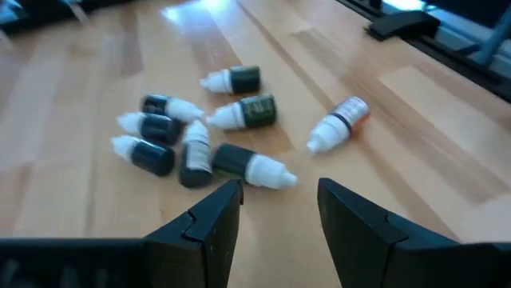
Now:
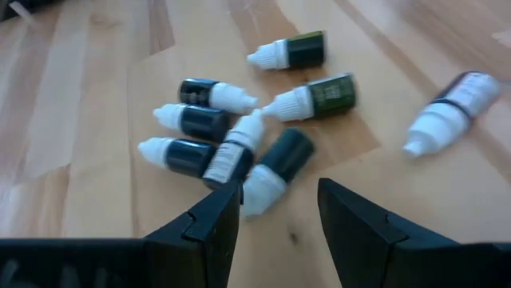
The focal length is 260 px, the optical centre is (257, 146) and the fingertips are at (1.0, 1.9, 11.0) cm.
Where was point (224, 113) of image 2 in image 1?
[177, 121]
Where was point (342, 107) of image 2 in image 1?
[267, 119]
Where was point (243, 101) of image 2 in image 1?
[192, 112]
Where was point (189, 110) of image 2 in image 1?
[148, 118]
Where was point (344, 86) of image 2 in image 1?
[267, 102]
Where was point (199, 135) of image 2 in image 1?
[155, 137]
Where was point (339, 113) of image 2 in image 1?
[266, 124]
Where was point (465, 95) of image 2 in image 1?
[347, 111]
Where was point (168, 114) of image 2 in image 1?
[131, 120]
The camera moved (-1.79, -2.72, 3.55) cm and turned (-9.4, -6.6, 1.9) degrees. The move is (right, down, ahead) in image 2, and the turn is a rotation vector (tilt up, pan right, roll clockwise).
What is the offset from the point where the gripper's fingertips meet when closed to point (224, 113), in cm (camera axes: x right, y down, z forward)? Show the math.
In image 1: (177, 121)
Lens distortion: small
With the camera's turn undone = (177, 121) rotated by (9.4, 6.6, -1.9) degrees = (206, 80)
Shift in y = 80 − 113 = -33 px
Pixels from centre = 80 − 146 = -66 px
Depth = (focal length × move down − pixels from centre × move ahead) / shift = (260 × (-2.72) − (-66) × 3.55) / (-33) = (-707.2 − (-234.3)) / (-33) = -472.9 / (-33) = 14.3 cm
Right of the camera = (x − centre x) × depth / focal length = (224 − 257) × 14.3 / 260 = -1.8 cm
Down from the camera = (y − centre y) × depth / focal length = (113 − 146) × 14.3 / 260 = -1.8 cm
From the fingertips = (right, down, depth) − fingertips = (-1.8, -1.8, 14.3) − (1.0, 1.9, 11.0) = (-2.8, -3.7, 3.3) cm
If I closed now, would that point be between the fingertips? no
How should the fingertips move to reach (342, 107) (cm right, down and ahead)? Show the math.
In image 1: (267, 119)
Lens distortion: small
With the camera's turn undone = (267, 119) rotated by (9.4, 6.6, -1.9) degrees = (296, 73)
Shift in x = 296 − 342 = -46 px
Pixels from centre = 296 − 257 = 39 px
Depth = (focal length × move right − pixels from centre × move ahead) / shift = (260 × (-1.79) − 39 × 3.55) / (-46) = (-465.4 − 138.45) / (-46) = -603.85 / (-46) = 13.1 cm
Right of the camera = (x − centre x) × depth / focal length = (342 − 257) × 13.1 / 260 = 4.3 cm
Down from the camera = (y − centre y) × depth / focal length = (107 − 146) × 13.1 / 260 = -2.0 cm
From the fingertips = (right, down, depth) − fingertips = (4.3, -2.0, 13.1) − (1.0, 1.9, 11.0) = (3.3, -3.9, 2.1) cm
If I closed now, would that point be between the fingertips? no
